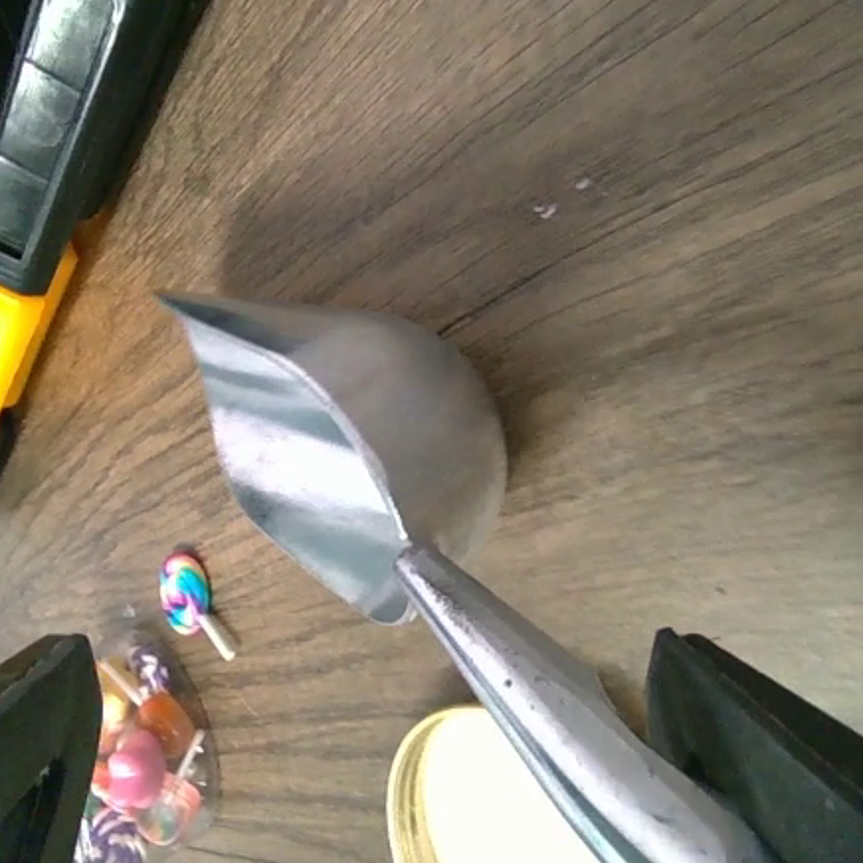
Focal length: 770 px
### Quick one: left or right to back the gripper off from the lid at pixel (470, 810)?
Left.

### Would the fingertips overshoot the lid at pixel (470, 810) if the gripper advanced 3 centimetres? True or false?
False.

